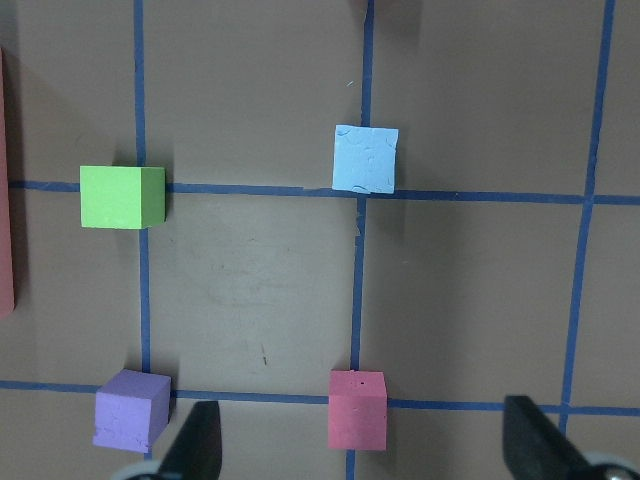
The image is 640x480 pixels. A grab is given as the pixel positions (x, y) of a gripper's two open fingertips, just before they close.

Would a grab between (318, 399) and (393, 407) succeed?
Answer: Yes

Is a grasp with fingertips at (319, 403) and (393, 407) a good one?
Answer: Yes

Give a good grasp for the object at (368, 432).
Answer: [[319, 406], [392, 408]]

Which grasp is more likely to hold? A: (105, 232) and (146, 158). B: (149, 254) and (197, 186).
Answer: A

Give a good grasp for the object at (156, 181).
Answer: [[103, 156], [147, 235]]

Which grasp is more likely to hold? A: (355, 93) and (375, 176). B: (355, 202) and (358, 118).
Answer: B

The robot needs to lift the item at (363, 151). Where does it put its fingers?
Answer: [[323, 158], [401, 163]]

